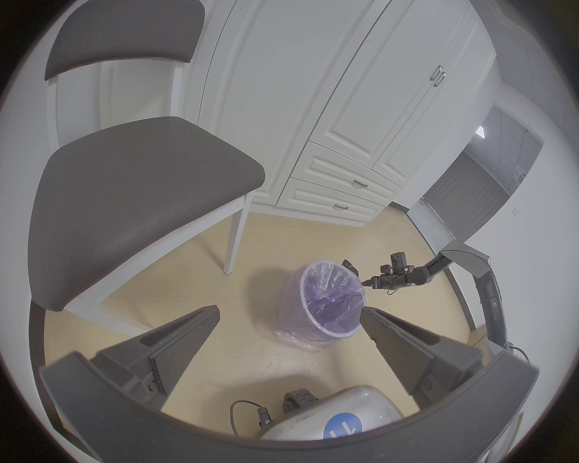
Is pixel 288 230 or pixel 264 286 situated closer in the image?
pixel 264 286

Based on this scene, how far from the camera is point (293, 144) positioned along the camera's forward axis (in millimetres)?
560

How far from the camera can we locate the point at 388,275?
1.641 ft

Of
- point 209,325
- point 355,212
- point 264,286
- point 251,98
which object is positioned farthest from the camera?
point 355,212

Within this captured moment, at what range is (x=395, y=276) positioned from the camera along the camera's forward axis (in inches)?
18.54

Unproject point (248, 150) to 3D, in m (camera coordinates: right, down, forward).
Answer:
(-0.155, -0.310, 0.539)

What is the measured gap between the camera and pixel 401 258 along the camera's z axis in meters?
0.48

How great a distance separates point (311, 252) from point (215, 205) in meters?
0.67

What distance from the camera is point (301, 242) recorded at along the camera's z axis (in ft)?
2.73

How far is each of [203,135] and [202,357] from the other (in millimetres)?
590

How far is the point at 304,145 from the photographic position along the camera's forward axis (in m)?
0.57

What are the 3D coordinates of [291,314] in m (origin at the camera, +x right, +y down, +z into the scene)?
(0.007, 0.214, 0.378)

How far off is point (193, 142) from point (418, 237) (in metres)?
2.59

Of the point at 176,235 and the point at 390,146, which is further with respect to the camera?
the point at 390,146

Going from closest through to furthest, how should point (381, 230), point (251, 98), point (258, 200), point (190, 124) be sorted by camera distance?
point (190, 124) → point (251, 98) → point (258, 200) → point (381, 230)

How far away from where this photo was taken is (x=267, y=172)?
644mm

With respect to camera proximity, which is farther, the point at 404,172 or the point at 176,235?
the point at 404,172

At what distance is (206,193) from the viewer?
0.18 metres

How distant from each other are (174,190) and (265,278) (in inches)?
20.28

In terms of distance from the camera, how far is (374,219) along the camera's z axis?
1.46m

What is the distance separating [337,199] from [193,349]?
0.90 m

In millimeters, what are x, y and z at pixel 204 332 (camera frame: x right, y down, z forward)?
(-49, 57, 73)

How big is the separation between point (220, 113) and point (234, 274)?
22.55 inches
